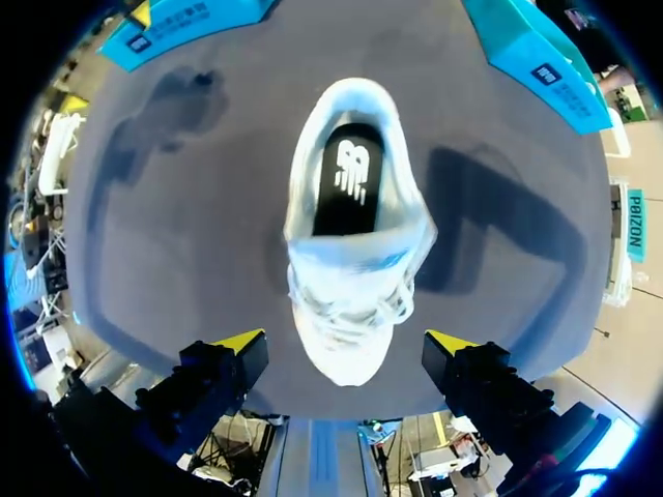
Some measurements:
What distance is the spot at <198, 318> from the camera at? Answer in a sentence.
Measured from the camera, the spot at <198, 318> is 9.4 inches away.
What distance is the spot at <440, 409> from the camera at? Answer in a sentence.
Measured from the camera, the spot at <440, 409> is 11.4 inches away.
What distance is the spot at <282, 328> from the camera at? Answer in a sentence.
Measured from the camera, the spot at <282, 328> is 9.8 inches away.
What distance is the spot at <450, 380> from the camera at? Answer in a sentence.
Measured from the camera, the spot at <450, 380> is 2.8 inches away.
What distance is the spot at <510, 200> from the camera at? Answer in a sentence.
Measured from the camera, the spot at <510, 200> is 9.8 inches away.
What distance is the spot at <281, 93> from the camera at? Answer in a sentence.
Measured from the camera, the spot at <281, 93> is 8.2 inches away.
